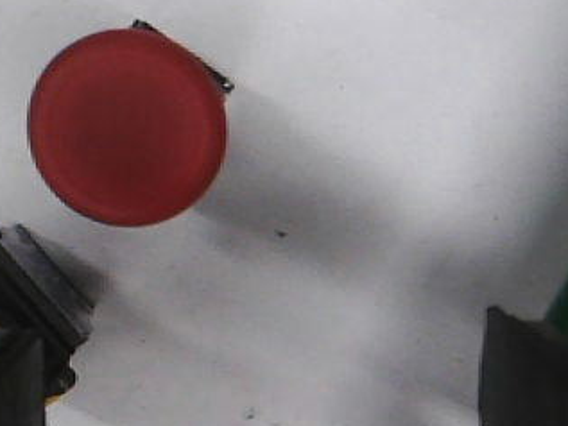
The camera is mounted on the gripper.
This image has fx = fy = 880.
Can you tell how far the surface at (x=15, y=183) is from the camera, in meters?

About 0.241 meters

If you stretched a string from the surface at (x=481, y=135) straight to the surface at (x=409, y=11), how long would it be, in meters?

About 0.040 meters

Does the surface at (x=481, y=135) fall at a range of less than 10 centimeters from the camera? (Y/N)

N

